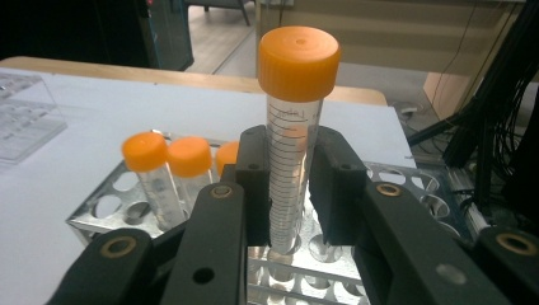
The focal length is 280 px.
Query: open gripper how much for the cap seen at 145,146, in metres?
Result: 0.020 metres
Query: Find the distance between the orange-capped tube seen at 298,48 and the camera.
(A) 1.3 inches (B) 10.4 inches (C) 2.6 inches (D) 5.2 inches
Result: C
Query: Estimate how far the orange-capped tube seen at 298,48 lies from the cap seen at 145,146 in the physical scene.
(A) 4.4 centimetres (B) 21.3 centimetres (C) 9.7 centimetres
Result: C
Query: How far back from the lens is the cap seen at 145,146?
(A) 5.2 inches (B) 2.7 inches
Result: A
